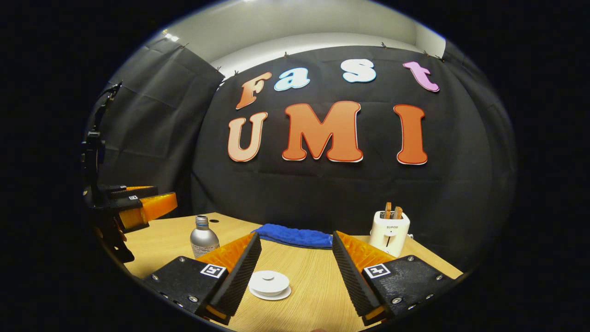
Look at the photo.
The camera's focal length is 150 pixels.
Prompt: In the actual world, the spot at (392, 147) is how far from the spot at (405, 160) in cm?
Response: 8.6

Prompt: distance camera the spot at (297, 118)
Use cm.
Response: 72.6

Prompt: Figure out whether the spot at (305, 120) or the spot at (356, 125) is nearer the camera.
Response: spot at (356, 125)

Prompt: what is distance of the spot at (295, 250) to the camera
Use cm.
Response: 50.1

Prompt: So how far away from us is the spot at (235, 165) in this picture in cm?
Response: 88.4

Prompt: From this vantage point, how far off is the spot at (405, 160) in cm?
Response: 48.6

Prompt: Quick check: how far is the spot at (356, 125) from the spot at (297, 118) in cm?
Response: 30.7

